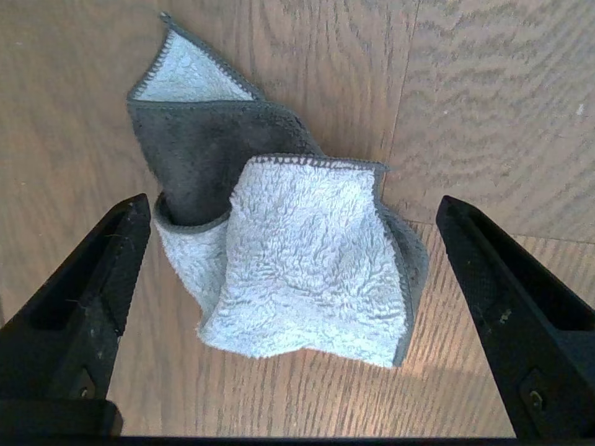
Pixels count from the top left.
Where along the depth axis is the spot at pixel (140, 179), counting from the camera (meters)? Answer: ~0.213 m
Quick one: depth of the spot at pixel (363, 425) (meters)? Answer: ~0.273 m
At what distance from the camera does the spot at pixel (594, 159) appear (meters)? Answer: ~0.200 m
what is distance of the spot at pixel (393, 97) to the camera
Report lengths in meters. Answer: ~0.194 m
